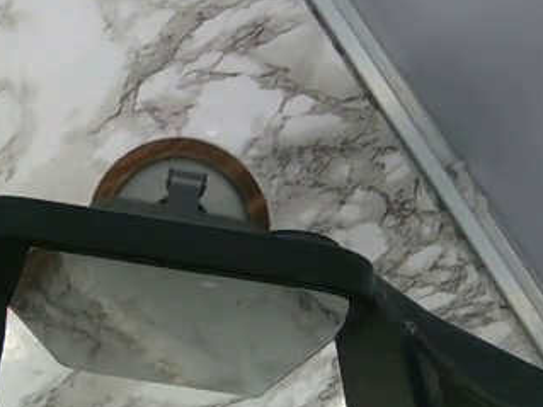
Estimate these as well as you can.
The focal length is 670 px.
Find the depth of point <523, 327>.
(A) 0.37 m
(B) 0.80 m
(A) 0.37 m
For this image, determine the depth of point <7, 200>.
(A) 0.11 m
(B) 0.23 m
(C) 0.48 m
(A) 0.11 m
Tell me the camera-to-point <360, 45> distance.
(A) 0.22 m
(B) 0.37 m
(B) 0.37 m
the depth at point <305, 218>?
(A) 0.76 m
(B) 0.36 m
(B) 0.36 m
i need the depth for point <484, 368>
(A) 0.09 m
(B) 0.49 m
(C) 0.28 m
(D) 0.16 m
(A) 0.09 m
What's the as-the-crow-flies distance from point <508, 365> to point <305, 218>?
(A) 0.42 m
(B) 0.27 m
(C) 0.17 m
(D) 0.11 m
(B) 0.27 m
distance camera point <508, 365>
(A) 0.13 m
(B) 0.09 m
(B) 0.09 m
